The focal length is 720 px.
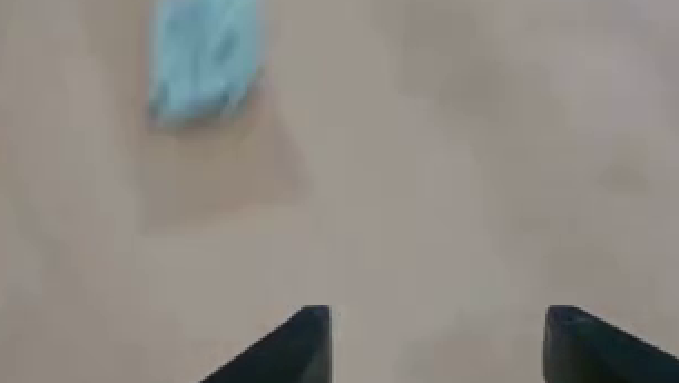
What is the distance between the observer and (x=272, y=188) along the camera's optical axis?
20.2cm

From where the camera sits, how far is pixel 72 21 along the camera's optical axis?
23.0cm

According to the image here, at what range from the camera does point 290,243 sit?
19.2 cm

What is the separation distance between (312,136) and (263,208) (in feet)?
0.104

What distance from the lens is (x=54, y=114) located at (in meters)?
0.205

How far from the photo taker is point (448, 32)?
263 mm

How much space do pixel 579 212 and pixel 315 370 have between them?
0.154 m

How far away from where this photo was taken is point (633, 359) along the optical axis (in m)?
0.083

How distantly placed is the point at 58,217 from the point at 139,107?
0.141ft

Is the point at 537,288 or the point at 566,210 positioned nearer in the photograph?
the point at 537,288

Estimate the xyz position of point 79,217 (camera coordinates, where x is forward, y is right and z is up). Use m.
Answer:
(0.185, -0.066, -0.007)

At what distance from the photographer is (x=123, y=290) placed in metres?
0.174

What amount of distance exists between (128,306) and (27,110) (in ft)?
0.228

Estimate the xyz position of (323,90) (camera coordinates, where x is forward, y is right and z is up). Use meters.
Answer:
(0.231, -0.005, 0.032)

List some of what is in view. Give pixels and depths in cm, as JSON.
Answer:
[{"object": "crinkled green-and-white packet", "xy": [203, 43], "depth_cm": 22.9}]

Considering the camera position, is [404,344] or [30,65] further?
[30,65]

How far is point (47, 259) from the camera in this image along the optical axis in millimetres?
176
